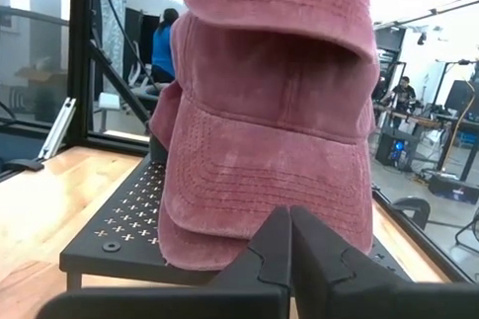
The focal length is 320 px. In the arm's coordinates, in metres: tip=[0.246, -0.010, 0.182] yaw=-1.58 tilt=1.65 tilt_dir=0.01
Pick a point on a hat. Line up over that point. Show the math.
Hat: pixel (274, 119)
Going straight down, the gripper lands: below the image
Gap right in the image: about -0.008 m
Gap up in the image: about 0.060 m
Image right, in the arm's axes = (cos(yaw), sin(yaw)) = (cos(-1.58), sin(-1.58)) = (-0.009, -1.000)
Image up, in the arm's axes = (-sin(yaw), cos(yaw)) = (1.000, -0.009)
Move = gap right * image right + gap up * image up = -0.008 * (-0.009, -1.000) + 0.060 * (1.000, -0.009) = (0.060, 0.007) m
Goal = tip + move = (0.246, -0.010) + (0.060, 0.007) = (0.306, -0.003) m
Length of the move = sqrt(0.060^2 + 0.007^2) = 0.060 m
Lined up before moving (within 0.02 m)? 0.060 >= 0.02, so no
